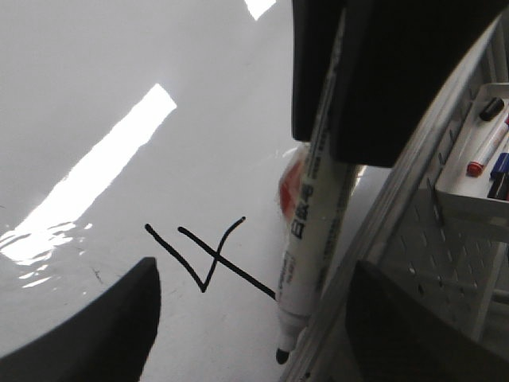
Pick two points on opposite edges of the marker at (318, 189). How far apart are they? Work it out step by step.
True span ~ 1.6 cm
Edge pixels: (300, 185), (348, 197)
Apparent span = sqrt((348 - 300)**2 + (197 - 185)**2) = 49 px
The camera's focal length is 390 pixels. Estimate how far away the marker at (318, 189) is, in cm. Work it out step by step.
Depth = focal length * true span / apparent span = 390 * 1.6 / 49 = 12.7 cm
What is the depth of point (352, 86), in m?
0.099
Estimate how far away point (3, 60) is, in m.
0.252
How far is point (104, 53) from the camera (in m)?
0.269
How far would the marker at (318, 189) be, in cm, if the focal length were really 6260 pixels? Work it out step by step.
Depth = focal length * true span / apparent span = 6260 * 1.6 / 49 = 204.4 cm
